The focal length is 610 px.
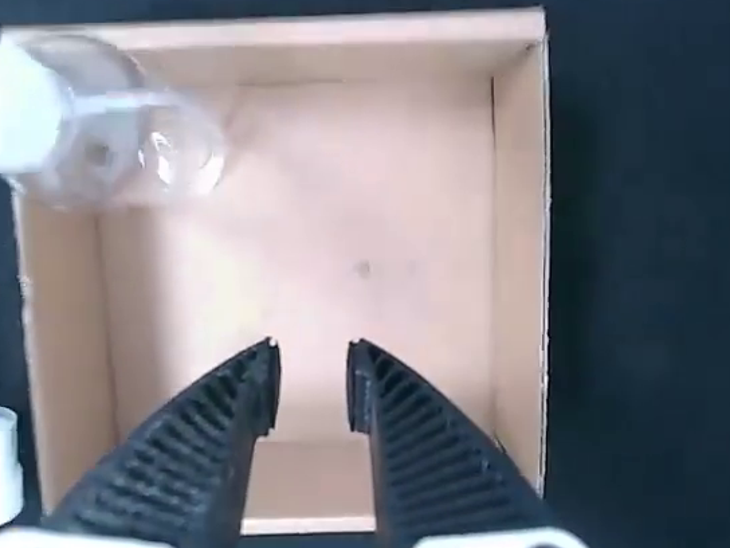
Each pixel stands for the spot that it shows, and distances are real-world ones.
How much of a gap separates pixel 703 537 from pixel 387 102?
8.23 inches

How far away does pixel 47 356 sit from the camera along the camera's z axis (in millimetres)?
188

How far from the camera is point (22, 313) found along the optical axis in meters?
0.227

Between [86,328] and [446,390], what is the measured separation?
0.134 m

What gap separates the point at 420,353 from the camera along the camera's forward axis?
233mm

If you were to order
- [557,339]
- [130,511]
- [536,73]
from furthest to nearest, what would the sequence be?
[557,339] → [536,73] → [130,511]

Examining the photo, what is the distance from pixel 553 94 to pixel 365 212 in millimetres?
77

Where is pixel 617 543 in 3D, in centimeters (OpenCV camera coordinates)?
(10.0, 10.6, 24.7)

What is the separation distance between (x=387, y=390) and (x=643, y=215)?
5.96 inches

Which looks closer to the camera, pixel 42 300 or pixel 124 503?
pixel 124 503

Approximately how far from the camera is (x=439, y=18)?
174mm

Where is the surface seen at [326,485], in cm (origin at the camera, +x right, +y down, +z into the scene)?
(-1.3, 7.2, 20.6)

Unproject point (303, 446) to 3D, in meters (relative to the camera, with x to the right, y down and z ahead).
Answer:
(-0.024, 0.066, 0.234)

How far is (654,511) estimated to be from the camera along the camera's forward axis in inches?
9.61

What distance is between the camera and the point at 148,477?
90mm

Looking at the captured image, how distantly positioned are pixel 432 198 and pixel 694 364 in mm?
116

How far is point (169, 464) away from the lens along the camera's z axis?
0.093 metres

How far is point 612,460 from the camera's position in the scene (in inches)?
9.47

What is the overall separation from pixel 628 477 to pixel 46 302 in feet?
0.724

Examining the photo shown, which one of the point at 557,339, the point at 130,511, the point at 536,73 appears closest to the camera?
the point at 130,511

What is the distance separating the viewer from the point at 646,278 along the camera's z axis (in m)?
0.227

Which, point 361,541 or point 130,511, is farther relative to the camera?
point 361,541

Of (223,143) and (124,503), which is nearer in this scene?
(124,503)
